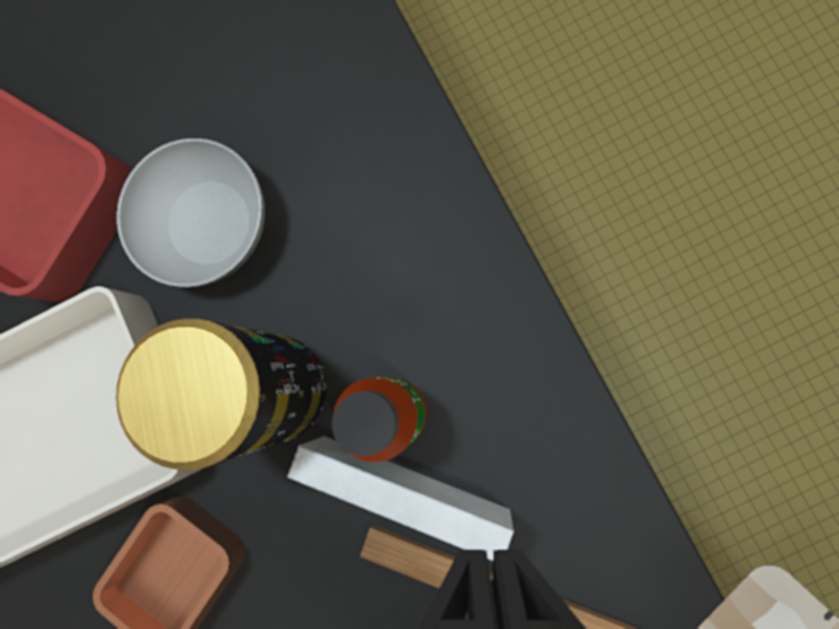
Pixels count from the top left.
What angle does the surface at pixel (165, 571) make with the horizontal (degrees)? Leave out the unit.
0
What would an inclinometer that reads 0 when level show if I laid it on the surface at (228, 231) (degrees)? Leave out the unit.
0
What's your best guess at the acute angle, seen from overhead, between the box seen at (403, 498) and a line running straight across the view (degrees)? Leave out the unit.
20
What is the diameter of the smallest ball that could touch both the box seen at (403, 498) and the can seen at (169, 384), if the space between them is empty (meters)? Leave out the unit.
0.01
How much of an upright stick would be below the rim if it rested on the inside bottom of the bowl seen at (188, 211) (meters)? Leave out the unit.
0.03
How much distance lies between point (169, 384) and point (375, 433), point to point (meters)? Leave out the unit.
0.09
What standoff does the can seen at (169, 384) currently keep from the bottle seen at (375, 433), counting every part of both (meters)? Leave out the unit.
0.02
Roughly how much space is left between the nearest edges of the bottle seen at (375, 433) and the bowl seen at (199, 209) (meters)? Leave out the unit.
0.10
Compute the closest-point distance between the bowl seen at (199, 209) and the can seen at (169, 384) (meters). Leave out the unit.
0.04
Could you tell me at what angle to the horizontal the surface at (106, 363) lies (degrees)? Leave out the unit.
0
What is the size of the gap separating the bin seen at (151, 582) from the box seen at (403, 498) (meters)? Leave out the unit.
0.07
